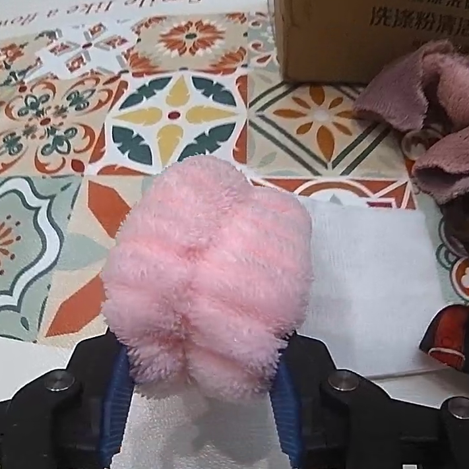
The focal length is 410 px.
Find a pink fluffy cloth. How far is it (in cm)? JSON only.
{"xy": [204, 275], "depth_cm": 9.7}
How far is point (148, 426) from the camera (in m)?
0.143
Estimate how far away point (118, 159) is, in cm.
23.3
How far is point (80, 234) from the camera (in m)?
0.204
